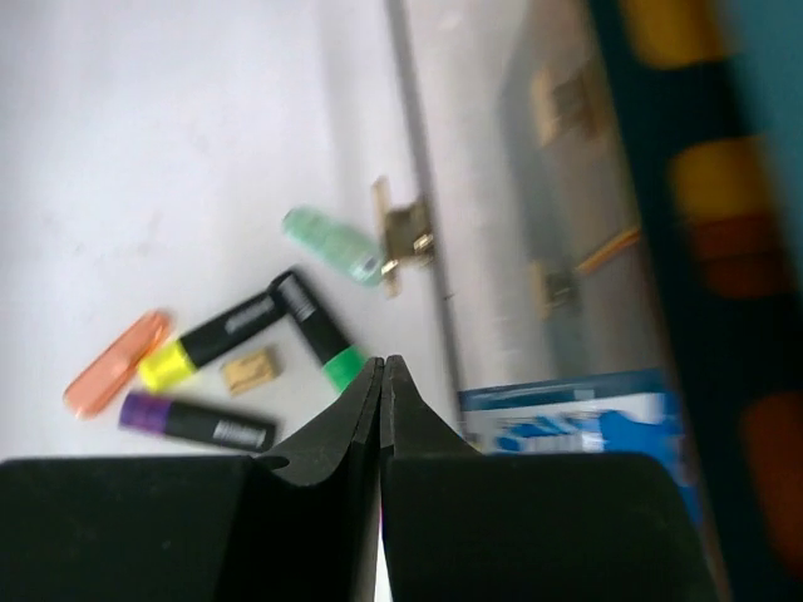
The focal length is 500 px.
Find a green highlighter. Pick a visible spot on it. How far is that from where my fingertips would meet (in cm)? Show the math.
Where the fingertips would meet: at (386, 368), depth ≈ 14.9 cm
Green highlighter: at (341, 245), depth ≈ 35.7 cm
Ahead = object depth - fingertip depth = 35.7 - 14.9 = 20.8 cm
Right of the fingertips ≈ -3.9 cm
Down from the fingertips ≈ -6.2 cm
Distance = √(ahead² + right² + down²) = √(20.8² + (-3.9)² + (-6.2)²) = 22.1 cm
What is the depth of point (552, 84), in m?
0.25
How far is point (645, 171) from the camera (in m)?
0.21
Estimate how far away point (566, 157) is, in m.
0.27
